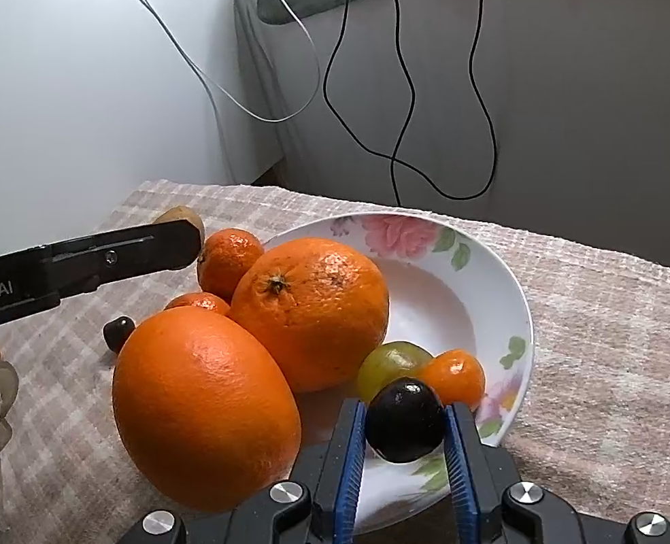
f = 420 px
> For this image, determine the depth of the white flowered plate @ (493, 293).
approx. 18.2 centimeters
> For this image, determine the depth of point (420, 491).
approx. 12.3 centimeters
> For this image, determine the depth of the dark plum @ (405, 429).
approx. 11.0 centimeters
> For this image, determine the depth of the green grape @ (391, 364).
approx. 16.2 centimeters
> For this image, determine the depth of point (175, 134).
approx. 55.8 centimeters
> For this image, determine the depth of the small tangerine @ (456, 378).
approx. 14.0 centimeters
